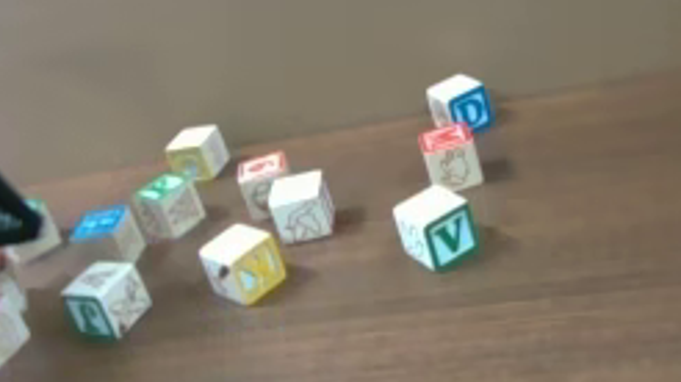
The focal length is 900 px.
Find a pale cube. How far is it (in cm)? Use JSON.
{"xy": [109, 303], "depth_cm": 46.8}
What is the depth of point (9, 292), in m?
0.513
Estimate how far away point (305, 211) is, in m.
0.506
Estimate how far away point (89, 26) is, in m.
0.639
